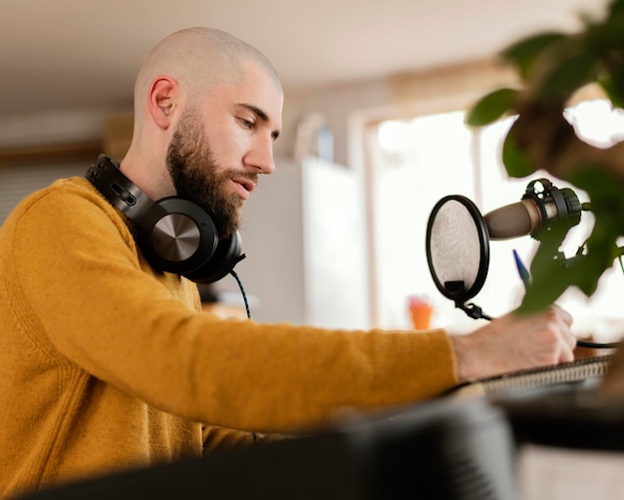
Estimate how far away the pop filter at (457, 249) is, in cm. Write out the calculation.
Opposite edges: (460, 195), (460, 309)
Physical size across the line of sight ≈ 13.5 cm
Size in the image = 309 − 195 = 114 px
Focal length ≈ 770 px
Depth = focal length × physical size ÷ size in the image = 770 × 13.5 ÷ 114 = 91.2 cm
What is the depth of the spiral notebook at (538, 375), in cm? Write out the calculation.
Opposite edges: (446, 395), (609, 363)
Physical size across the line of sight ≈ 13.6 cm
Size in the image = √((609 − 446)² + (395 − 363)²) = 166 px
Depth = focal length × physical size ÷ size in the image = 770 × 13.6 ÷ 166 = 63.1 cm
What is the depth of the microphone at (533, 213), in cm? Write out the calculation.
Opposite edges: (483, 218), (577, 197)
Physical size across the line of sight ≈ 11.1 cm
Size in the image = √((577 − 483)² + (218 − 197)²) = 96 px
Depth = focal length × physical size ÷ size in the image = 770 × 11.1 ÷ 96 = 89.0 cm
